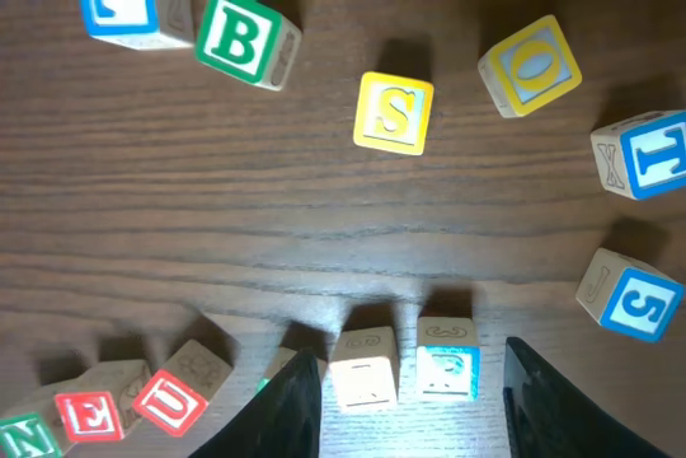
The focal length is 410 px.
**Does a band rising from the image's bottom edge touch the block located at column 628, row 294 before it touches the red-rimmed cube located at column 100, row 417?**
no

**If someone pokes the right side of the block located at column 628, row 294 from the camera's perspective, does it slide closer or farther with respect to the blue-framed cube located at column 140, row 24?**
closer

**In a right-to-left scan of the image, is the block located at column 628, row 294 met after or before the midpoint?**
before

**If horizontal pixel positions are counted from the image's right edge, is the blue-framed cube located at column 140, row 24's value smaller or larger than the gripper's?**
larger

